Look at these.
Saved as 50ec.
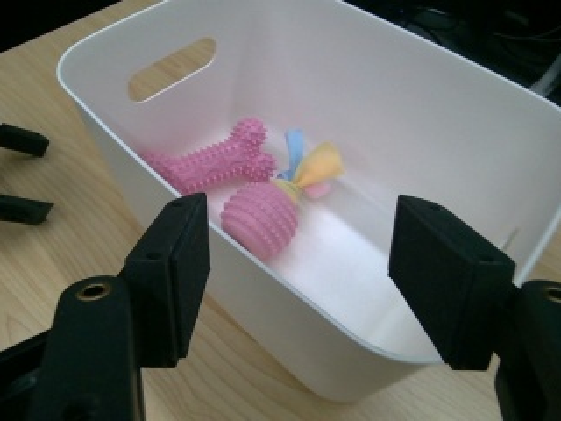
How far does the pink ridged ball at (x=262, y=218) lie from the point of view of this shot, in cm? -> Around 27.5 cm.
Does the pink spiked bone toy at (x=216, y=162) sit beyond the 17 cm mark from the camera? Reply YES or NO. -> YES.
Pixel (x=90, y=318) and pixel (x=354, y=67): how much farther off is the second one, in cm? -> Around 22.5 cm.
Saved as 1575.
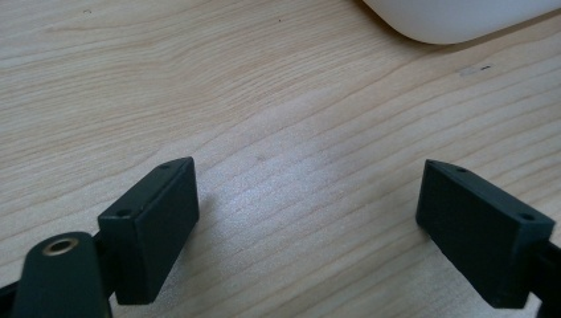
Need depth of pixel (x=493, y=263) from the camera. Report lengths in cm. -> Around 6.3 cm.
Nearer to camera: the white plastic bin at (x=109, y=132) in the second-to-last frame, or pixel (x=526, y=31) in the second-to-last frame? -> The white plastic bin at (x=109, y=132) in the second-to-last frame.
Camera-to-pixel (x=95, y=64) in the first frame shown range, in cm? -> Around 23.6 cm.
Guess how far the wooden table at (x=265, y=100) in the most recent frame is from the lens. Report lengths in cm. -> Around 12.8 cm.
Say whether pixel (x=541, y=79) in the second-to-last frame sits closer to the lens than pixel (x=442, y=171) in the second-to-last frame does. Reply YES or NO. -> NO.
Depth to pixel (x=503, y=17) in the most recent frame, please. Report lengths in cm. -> Around 12.9 cm.
